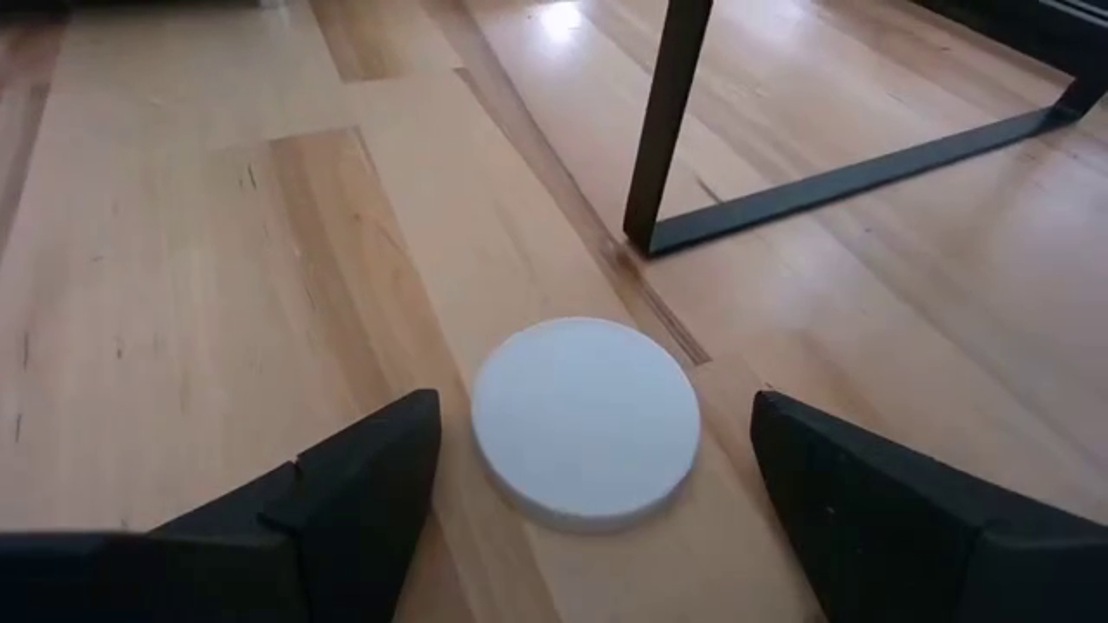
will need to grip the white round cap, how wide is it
~5 cm

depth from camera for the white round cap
~11 cm

